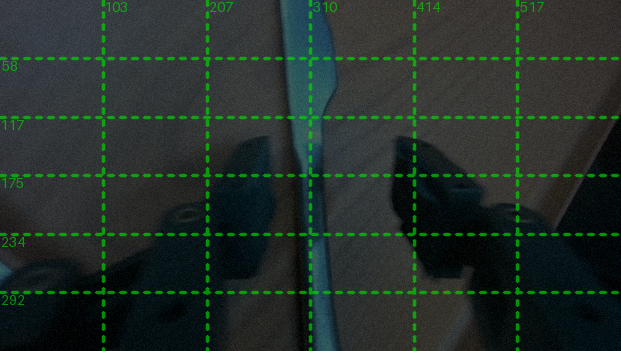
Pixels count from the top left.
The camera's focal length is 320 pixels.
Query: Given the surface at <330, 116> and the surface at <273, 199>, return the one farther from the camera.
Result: The surface at <330, 116>
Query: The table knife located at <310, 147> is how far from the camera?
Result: Approx. 12.0 centimetres
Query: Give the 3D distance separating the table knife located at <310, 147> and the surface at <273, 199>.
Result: Approx. 2.9 centimetres
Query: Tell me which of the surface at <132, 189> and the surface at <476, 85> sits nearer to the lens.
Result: The surface at <132, 189>
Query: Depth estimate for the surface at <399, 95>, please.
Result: Approx. 14.2 centimetres
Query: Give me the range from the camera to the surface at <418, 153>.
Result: Approx. 9.2 centimetres
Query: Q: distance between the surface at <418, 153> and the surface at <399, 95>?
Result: Approx. 5.9 centimetres
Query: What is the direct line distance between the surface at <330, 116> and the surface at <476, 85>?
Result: Approx. 8.9 centimetres
